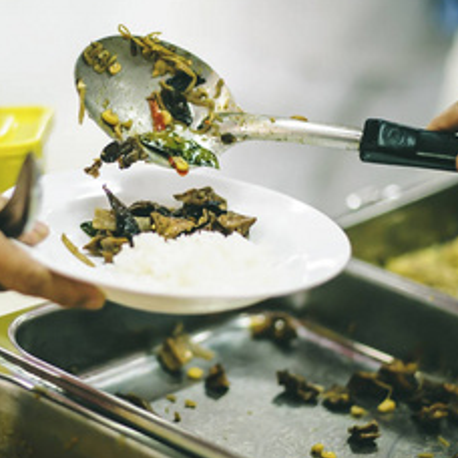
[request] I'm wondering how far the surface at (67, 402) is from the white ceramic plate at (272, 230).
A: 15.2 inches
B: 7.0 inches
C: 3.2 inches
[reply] B
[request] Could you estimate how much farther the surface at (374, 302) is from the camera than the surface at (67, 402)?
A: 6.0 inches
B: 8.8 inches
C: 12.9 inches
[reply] B
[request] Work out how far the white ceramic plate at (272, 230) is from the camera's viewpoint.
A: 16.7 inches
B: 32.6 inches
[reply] B
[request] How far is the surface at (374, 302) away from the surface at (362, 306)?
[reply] 0.5 inches
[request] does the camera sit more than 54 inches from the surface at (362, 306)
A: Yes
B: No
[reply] B
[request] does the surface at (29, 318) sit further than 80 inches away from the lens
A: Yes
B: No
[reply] B
